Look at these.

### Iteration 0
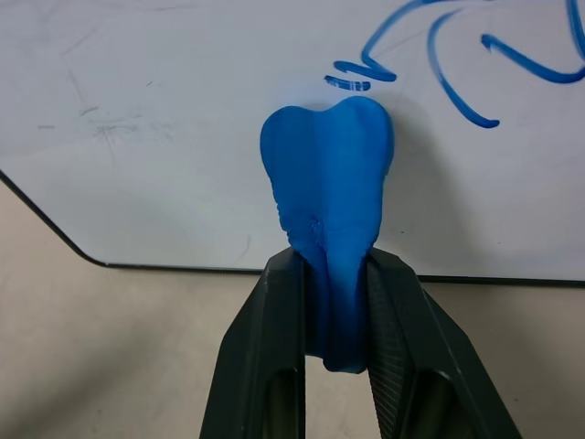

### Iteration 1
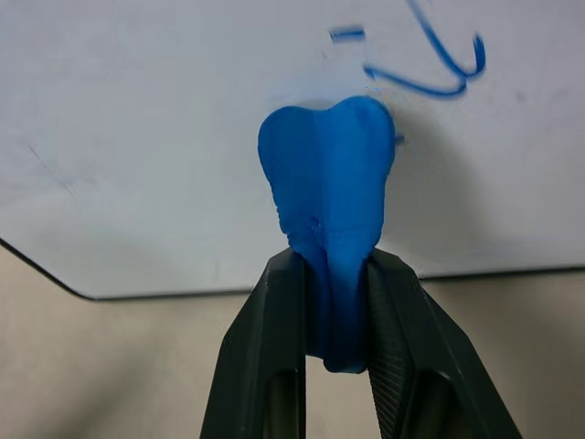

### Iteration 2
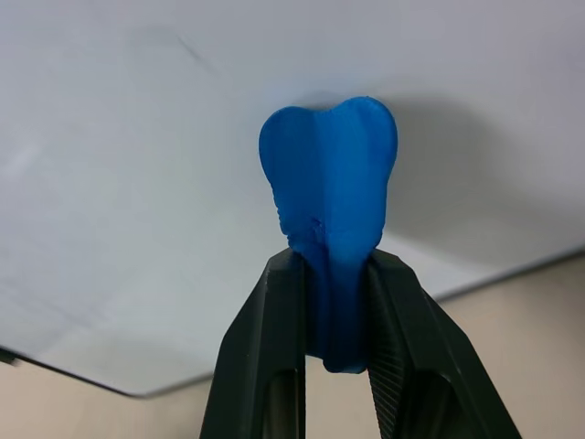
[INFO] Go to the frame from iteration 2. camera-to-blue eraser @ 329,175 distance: 3 inches
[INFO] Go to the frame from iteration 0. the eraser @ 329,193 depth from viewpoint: 4 inches
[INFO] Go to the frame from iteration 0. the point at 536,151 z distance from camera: 4 inches
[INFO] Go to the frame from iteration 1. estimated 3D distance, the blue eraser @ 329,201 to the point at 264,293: 1 inch
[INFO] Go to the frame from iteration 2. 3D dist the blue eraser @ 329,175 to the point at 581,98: 3 inches
